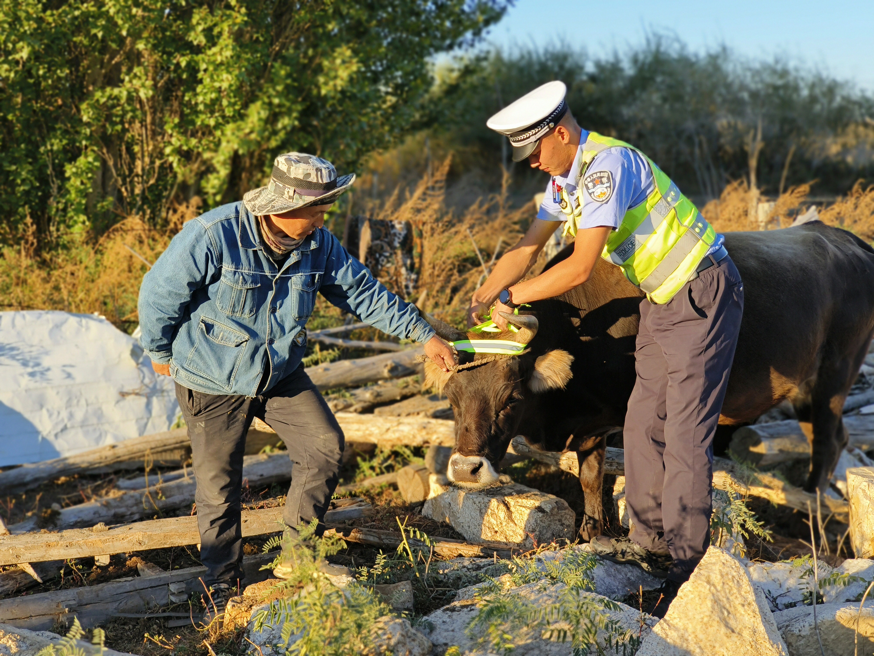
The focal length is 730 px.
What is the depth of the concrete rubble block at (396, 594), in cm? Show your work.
Endpoints: (375, 590), (413, 590)
Physical size ≈ 18.5 cm
Size in the image = 413 - 375 = 38 px
Distance = focal length * physical size / size in the image = 730 * 18.5 / 38 = 355.4 cm
